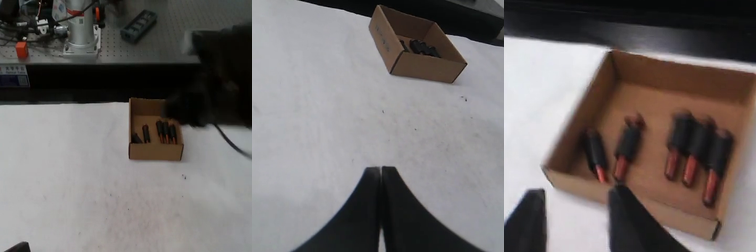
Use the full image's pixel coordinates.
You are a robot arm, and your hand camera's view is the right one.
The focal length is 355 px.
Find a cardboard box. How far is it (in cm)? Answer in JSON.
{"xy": [653, 109], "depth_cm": 44.0}
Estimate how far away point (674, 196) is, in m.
0.365
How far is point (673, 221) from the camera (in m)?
0.334
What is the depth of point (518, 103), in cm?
50.7
